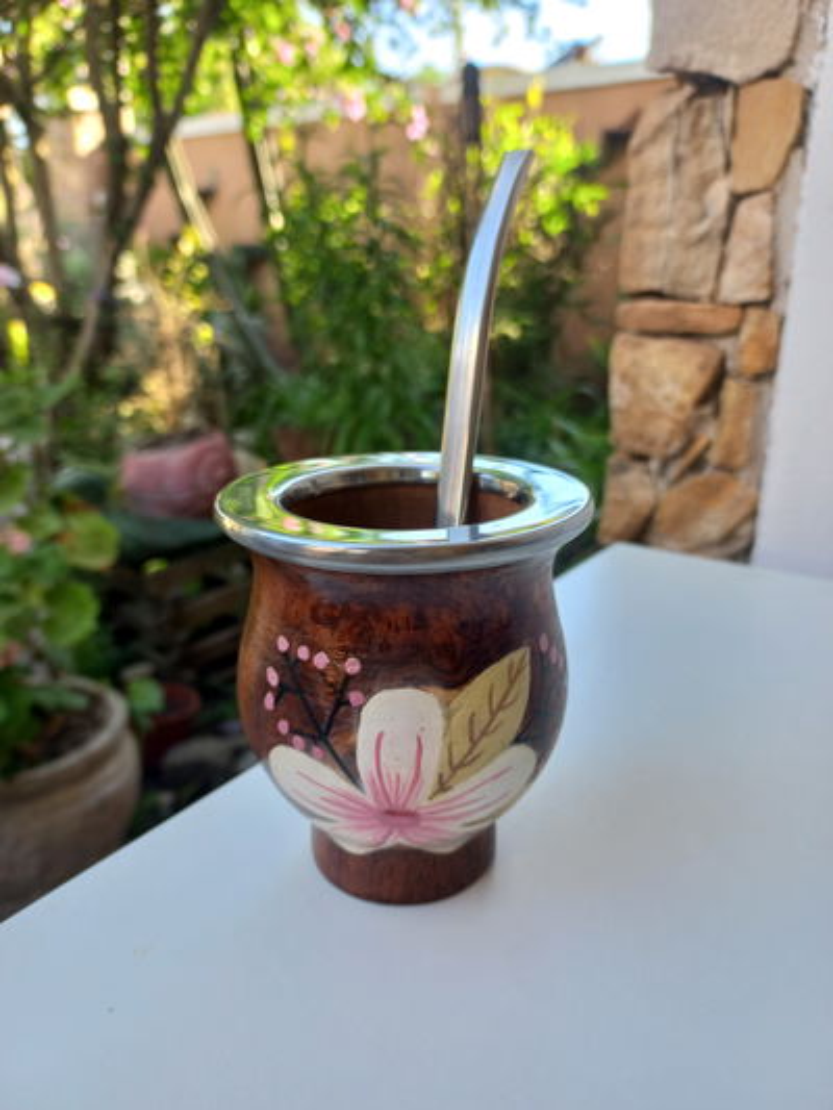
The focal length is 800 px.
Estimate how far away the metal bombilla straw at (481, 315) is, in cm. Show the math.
Edges: (507, 153), (440, 528)
True size ~ 10.3 cm
Size in pixels = sqrt((507 - 440)**2 + (528 - 153)**2) = 381 px
Depth = focal length * true size / size in pixels = 800 * 10.3 / 381 = 21.6 cm
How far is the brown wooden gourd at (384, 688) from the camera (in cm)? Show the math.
Edges: (403, 479), (403, 905)
True size ~ 10.9 cm
Size in pixels = 905 - 479 = 426 px
Depth = focal length * true size / size in pixels = 800 * 10.9 / 426 = 20.5 cm
